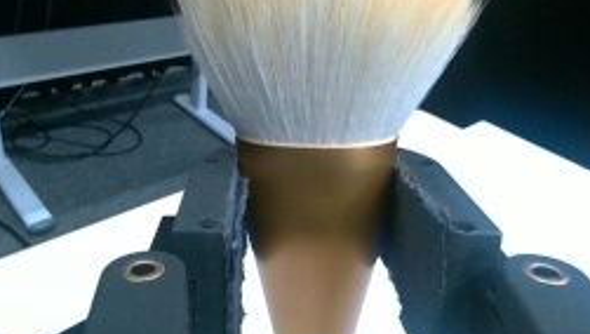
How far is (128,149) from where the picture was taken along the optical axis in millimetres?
1772

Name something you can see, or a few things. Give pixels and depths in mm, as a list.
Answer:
- bristles [323,17]: 77 mm

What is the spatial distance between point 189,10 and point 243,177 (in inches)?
1.23

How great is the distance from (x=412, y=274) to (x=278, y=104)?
36 millimetres

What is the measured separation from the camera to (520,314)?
6.4 cm

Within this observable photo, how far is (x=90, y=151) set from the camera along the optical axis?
1727 millimetres

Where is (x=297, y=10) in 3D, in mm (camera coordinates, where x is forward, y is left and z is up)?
(77, 0, 24)

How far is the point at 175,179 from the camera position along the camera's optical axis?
1665 mm

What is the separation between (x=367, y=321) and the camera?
350 millimetres

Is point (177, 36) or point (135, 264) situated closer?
point (135, 264)

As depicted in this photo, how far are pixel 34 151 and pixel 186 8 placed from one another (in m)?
1.816

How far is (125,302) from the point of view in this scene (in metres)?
0.061

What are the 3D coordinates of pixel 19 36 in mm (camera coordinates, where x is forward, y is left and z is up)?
(1503, 846, 402)

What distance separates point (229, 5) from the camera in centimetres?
8.0

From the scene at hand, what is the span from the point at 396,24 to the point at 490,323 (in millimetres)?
46

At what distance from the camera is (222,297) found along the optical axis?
0.077 metres

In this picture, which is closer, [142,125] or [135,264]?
[135,264]
